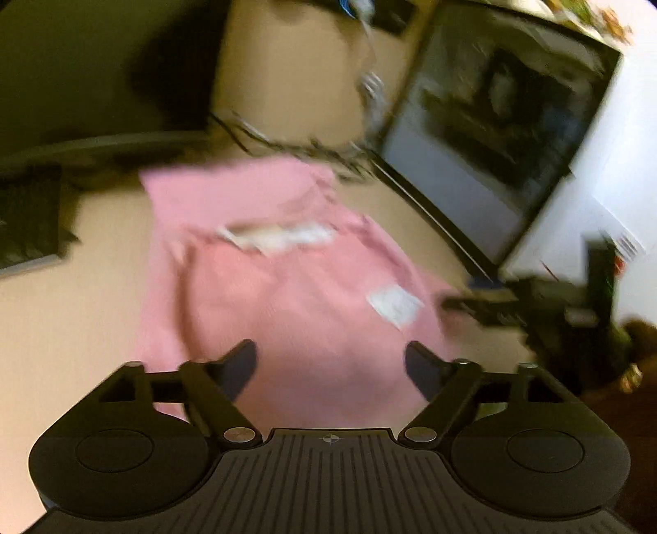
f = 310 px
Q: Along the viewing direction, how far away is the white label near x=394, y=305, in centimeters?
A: 30.5 centimeters
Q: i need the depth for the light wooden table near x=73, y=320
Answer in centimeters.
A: 18.2 centimeters
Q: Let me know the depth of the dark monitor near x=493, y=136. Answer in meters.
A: 0.402 meters
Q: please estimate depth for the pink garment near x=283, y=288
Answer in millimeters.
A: 274 millimeters
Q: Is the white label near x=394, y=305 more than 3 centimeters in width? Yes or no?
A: yes
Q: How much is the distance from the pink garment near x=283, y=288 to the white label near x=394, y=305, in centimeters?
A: 11.1 centimeters
